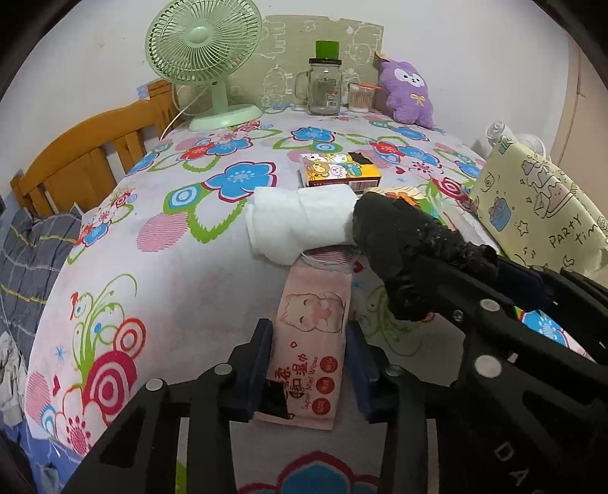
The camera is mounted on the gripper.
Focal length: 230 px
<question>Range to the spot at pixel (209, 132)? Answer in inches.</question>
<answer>The camera is 14.9 in from the spot at pixel (209, 132).</answer>
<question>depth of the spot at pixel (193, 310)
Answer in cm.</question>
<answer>I'd say 13.4 cm.</answer>
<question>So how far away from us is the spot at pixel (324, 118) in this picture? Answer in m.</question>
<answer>I'd say 0.427 m.</answer>
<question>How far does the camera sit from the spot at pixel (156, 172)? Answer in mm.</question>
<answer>267 mm.</answer>
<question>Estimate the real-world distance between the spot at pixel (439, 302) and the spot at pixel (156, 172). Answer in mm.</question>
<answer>It comes to 359 mm.</answer>
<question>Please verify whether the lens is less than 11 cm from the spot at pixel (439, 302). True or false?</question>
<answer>true</answer>
